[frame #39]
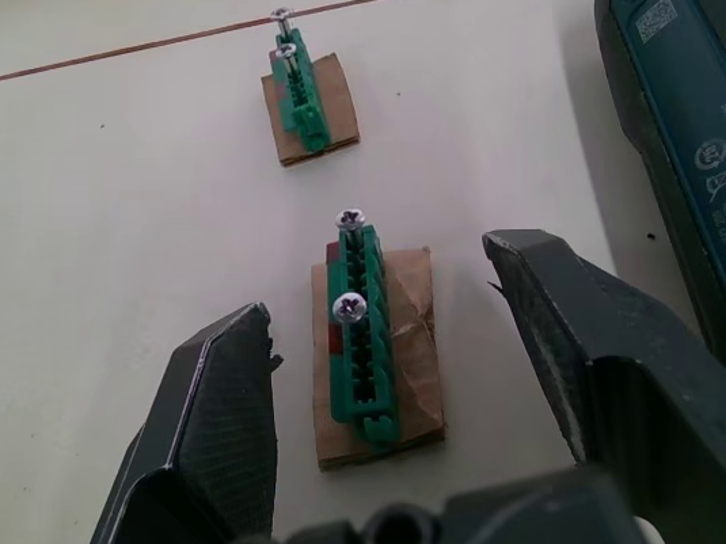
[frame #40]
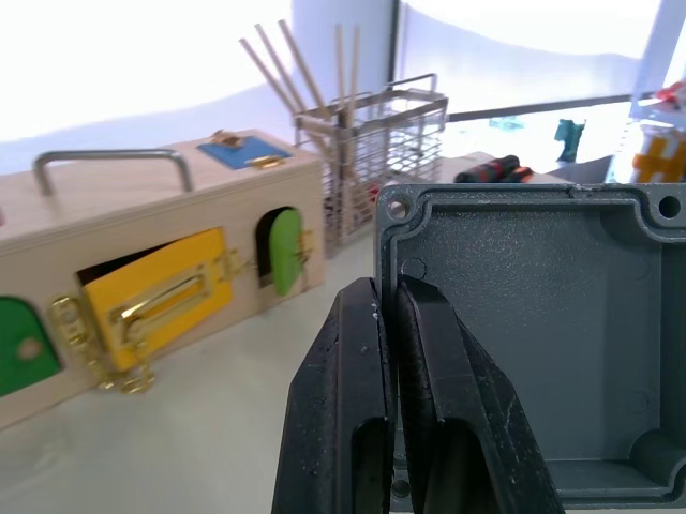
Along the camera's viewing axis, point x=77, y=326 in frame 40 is 26.7 centimetres out.
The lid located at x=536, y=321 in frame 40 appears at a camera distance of 10.9 centimetres.
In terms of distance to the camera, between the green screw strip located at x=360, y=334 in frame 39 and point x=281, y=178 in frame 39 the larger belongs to point x=281, y=178 in frame 39.
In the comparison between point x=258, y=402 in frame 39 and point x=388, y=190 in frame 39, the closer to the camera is point x=258, y=402 in frame 39.
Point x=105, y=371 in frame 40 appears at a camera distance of 30.1 centimetres.
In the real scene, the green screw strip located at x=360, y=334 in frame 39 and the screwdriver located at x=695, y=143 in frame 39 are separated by 7.2 centimetres, point to point.
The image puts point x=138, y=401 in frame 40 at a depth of 31.1 centimetres.
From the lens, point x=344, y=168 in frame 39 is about 14.6 centimetres away.
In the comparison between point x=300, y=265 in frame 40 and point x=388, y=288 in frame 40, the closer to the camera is point x=388, y=288 in frame 40.
